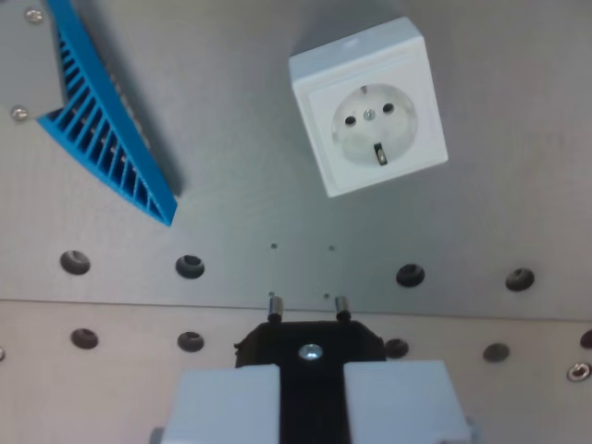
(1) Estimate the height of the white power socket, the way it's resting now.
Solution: 5.0 cm
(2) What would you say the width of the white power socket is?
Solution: 6.0 cm
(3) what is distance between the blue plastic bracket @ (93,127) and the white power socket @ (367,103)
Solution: 14.0 cm
